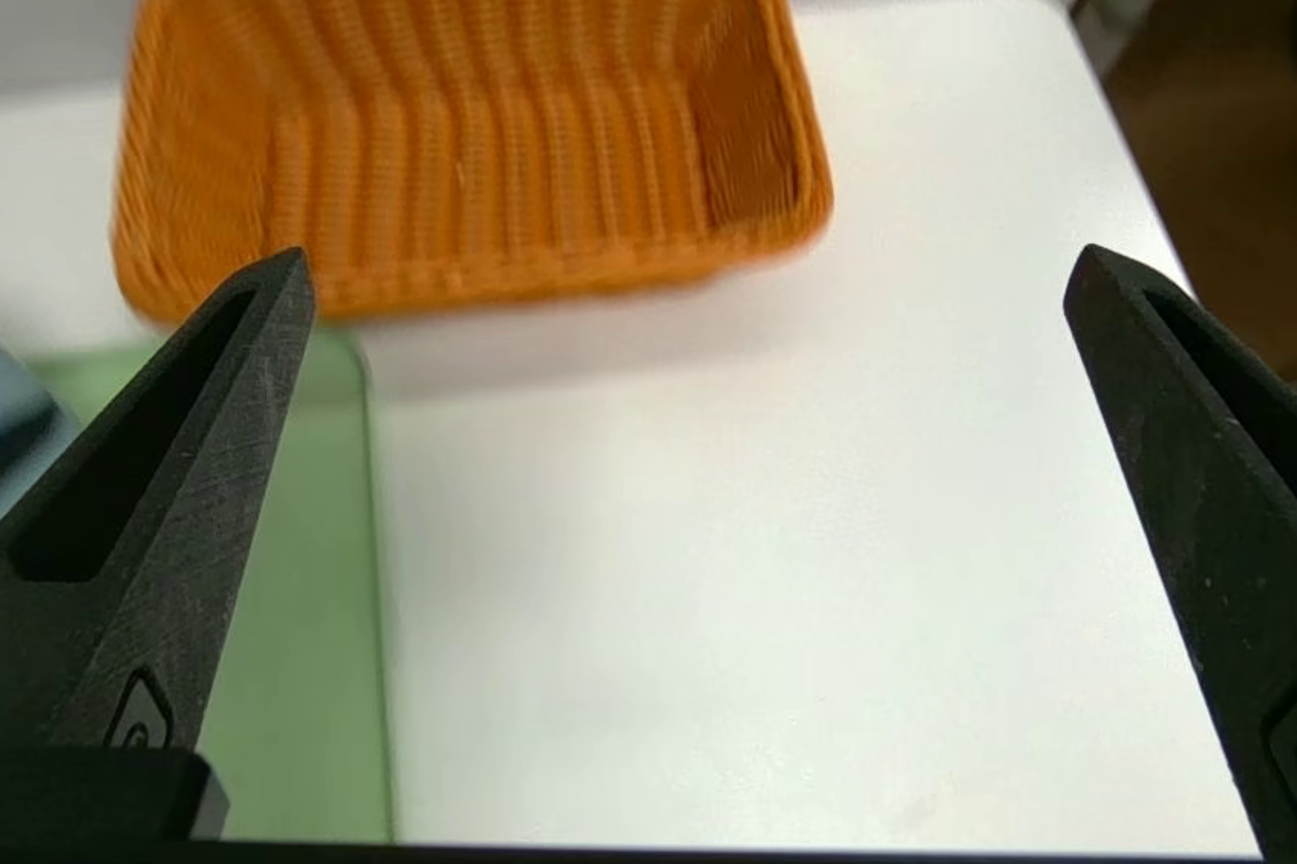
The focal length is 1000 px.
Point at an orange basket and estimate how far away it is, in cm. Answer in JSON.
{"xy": [480, 111], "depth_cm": 53.6}
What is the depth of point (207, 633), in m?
0.09
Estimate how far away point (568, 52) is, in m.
0.53
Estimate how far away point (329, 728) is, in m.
0.40
